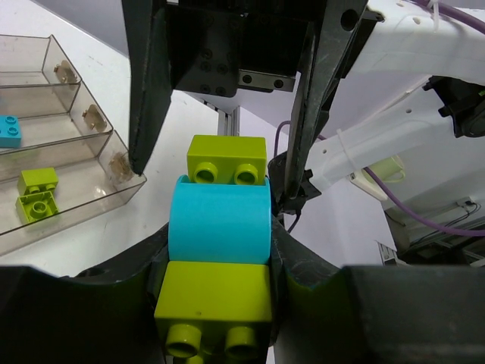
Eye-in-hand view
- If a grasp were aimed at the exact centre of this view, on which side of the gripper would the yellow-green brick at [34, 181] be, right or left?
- Left
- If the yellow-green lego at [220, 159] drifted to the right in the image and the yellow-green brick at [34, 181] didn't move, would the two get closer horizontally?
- No
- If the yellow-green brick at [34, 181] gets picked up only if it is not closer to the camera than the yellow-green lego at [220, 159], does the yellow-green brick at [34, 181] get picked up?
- Yes
